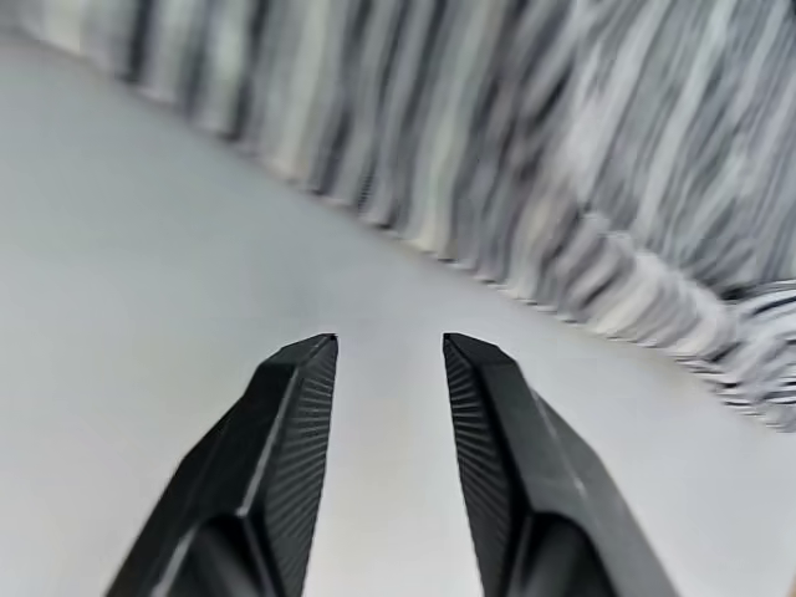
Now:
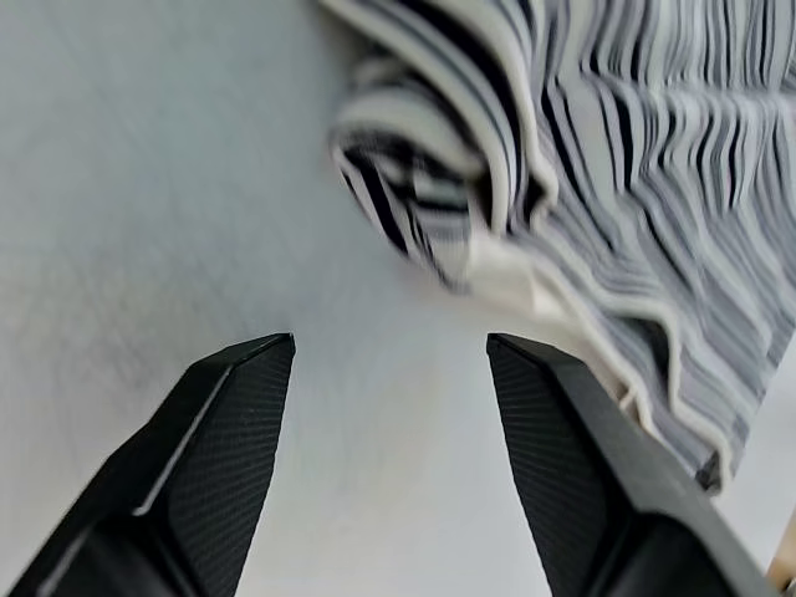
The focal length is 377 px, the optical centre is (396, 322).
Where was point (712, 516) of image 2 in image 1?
on the gripper
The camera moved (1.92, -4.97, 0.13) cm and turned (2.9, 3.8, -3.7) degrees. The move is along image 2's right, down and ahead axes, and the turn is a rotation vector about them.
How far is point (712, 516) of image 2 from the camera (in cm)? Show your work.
In image 1: it moves with the camera, so can't triangulate
Depth by eye ≈ 4.8 cm
